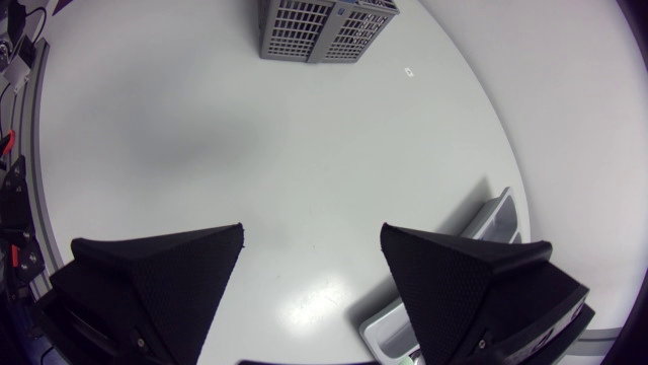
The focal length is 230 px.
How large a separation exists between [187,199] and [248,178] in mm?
71

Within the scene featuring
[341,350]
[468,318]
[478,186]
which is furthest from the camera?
[478,186]

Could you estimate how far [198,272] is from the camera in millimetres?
64

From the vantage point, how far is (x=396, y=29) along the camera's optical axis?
377mm

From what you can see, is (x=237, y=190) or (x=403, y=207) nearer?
(x=237, y=190)

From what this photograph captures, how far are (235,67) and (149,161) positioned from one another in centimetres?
15.6

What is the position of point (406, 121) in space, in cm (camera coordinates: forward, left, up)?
(32.4, -13.8, 7.5)

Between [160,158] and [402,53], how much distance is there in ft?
1.363

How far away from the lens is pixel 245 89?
25.9 centimetres

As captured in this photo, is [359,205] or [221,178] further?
[359,205]

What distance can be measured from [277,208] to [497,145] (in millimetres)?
504

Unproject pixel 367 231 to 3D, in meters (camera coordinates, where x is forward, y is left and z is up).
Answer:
(0.267, -0.063, -0.073)

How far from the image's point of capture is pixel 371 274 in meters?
0.258

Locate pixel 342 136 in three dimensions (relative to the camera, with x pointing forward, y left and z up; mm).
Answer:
(284, -35, 43)

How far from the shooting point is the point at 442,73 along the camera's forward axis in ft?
1.282

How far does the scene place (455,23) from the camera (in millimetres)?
426

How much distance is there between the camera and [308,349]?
0.215 metres

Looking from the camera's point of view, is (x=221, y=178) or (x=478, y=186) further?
(x=478, y=186)

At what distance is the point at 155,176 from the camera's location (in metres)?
0.208

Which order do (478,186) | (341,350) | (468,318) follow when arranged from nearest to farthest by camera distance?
(468,318) → (341,350) → (478,186)

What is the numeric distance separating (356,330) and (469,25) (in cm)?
67.7

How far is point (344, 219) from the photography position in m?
0.262

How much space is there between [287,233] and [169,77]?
24.1cm
